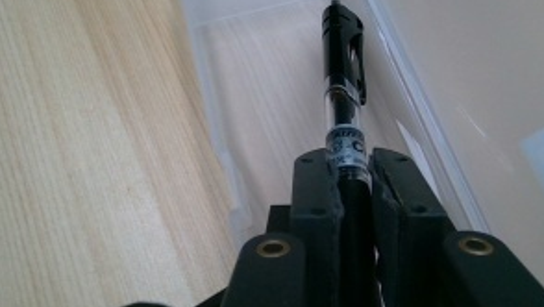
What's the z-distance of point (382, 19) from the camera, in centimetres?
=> 17.7 cm
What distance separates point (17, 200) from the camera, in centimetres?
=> 16.1 cm
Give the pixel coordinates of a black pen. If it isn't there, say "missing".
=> (345, 71)
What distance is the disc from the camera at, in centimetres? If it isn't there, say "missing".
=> missing
